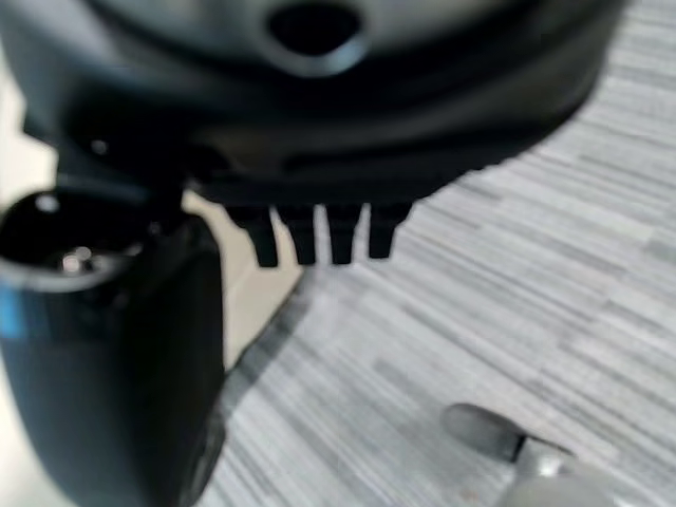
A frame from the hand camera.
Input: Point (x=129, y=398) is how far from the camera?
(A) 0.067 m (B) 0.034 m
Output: A
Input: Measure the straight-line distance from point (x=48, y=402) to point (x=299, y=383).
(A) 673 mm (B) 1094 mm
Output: A
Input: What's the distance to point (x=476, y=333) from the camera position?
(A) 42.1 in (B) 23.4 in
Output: B
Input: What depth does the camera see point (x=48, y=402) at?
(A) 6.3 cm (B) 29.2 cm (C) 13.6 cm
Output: A
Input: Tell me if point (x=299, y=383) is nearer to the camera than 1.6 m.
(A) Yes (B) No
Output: A
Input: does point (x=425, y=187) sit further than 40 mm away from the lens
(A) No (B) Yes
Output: B
